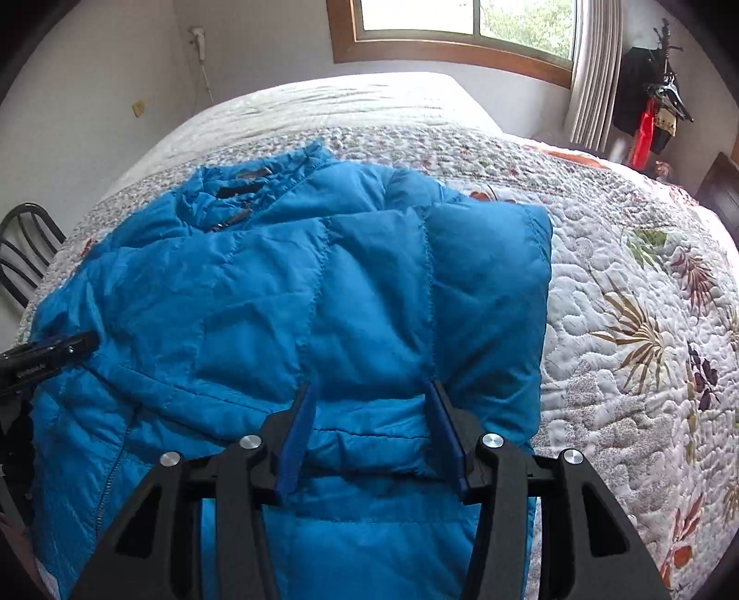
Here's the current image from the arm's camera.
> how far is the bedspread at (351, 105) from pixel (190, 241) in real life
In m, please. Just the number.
0.444
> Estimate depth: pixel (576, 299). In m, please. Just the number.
0.165
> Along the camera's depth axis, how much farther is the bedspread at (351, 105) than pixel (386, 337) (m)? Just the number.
0.309
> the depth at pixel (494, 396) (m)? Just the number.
0.112
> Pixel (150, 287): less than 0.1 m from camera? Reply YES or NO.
NO
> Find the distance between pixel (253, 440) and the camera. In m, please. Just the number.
0.075
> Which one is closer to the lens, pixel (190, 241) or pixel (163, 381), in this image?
pixel (163, 381)
